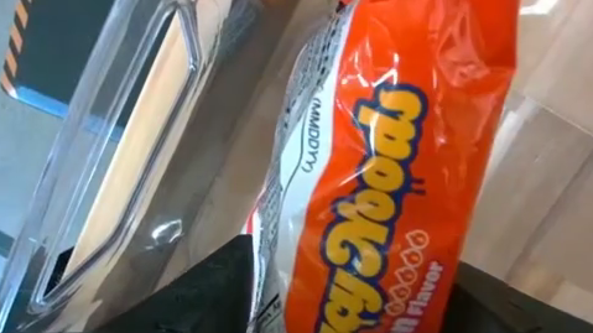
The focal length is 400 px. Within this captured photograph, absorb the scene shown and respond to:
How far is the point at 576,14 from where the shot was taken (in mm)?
155

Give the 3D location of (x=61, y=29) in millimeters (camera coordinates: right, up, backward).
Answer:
(-105, 61, -178)

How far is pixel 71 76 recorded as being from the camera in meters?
0.18

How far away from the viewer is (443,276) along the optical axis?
65 millimetres

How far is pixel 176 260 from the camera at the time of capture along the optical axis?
0.622 ft

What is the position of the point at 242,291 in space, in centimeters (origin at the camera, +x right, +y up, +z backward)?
(-1.2, -2.7, -8.6)

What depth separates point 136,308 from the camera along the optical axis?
0.07 meters

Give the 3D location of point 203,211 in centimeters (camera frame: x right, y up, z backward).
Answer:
(-4.3, -2.1, -18.3)

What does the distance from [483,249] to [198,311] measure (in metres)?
0.15

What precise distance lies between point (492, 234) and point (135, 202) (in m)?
0.16

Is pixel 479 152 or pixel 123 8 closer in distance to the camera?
pixel 479 152

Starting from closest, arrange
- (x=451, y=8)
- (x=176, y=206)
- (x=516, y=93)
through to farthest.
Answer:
(x=451, y=8)
(x=516, y=93)
(x=176, y=206)

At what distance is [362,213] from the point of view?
63 millimetres

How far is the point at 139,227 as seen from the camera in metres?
0.19

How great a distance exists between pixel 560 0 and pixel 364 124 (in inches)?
5.53

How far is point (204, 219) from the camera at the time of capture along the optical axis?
0.604 feet

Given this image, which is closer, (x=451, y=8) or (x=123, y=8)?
(x=451, y=8)

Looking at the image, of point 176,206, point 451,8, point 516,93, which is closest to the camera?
point 451,8

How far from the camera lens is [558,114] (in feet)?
0.53

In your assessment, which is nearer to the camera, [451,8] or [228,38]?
[451,8]

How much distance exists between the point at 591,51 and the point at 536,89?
0.076 feet

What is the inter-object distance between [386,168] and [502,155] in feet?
0.42

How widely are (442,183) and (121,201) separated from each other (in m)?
0.16
